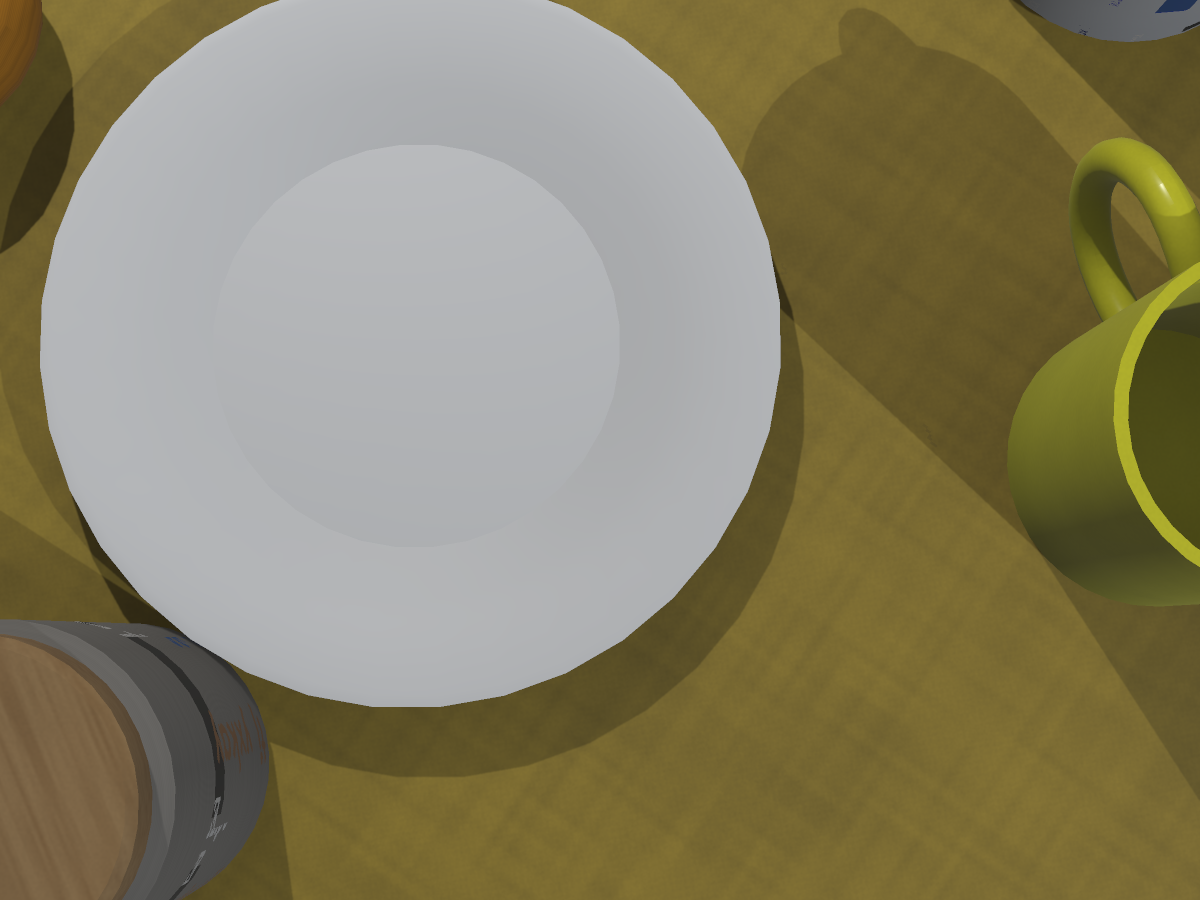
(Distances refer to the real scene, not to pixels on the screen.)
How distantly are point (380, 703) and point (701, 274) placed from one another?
134 mm

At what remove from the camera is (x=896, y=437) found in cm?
49.0

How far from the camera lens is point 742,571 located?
0.487 m

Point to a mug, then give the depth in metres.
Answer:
(1087, 402), 0.411 metres

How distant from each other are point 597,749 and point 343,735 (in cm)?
6.5

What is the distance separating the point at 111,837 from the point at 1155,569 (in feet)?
0.739

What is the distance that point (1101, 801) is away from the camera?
481 millimetres

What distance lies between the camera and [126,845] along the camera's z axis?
1.150ft

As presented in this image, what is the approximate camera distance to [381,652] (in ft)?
1.541

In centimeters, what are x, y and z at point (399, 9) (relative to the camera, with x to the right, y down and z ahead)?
(-5.1, -11.2, 48.4)

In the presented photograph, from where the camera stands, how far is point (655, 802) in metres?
0.481

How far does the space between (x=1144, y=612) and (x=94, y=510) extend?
26.6 centimetres

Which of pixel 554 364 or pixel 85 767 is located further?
pixel 554 364

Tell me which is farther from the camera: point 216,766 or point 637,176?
point 637,176

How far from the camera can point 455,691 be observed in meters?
0.465

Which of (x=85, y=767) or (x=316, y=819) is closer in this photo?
(x=85, y=767)

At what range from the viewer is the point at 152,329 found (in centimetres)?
48.3

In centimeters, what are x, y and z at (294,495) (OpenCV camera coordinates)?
(-7.8, 1.2, 48.5)
